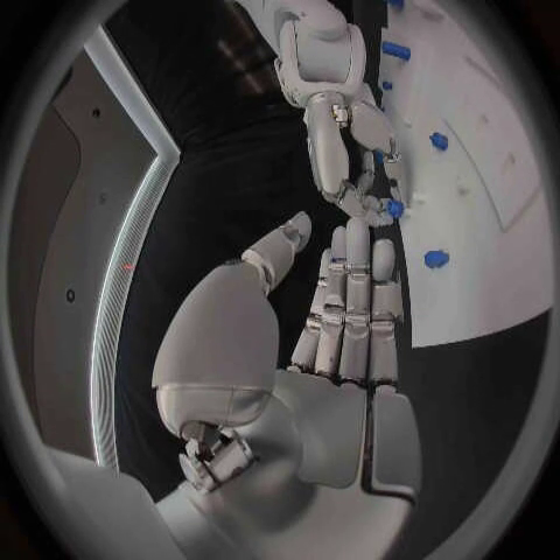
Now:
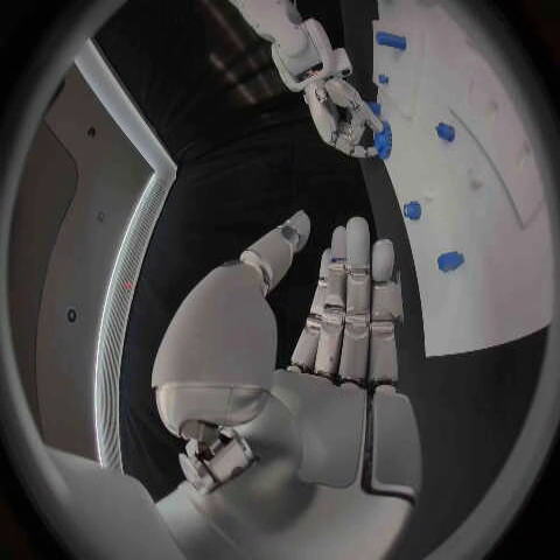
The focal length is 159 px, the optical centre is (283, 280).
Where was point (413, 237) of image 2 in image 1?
[405, 236]
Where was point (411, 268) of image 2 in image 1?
[402, 265]
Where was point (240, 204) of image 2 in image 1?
[243, 193]
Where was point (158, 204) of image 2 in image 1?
[159, 188]
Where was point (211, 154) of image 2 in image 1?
[215, 141]
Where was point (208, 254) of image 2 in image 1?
[208, 241]
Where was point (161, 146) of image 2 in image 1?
[165, 130]
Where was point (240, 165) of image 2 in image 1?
[244, 154]
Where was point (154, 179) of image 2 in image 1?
[157, 162]
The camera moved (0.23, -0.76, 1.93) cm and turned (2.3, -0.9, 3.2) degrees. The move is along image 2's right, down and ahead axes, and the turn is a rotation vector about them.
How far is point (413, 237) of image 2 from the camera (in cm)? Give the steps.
Match in image 1: (405, 236)
Lens distortion: too large to triangulate
Depth by eye ≈ 18.4 cm
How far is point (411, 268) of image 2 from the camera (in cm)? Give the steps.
Match in image 1: (402, 265)
Lens distortion: too large to triangulate
Depth by eye ≈ 21.2 cm
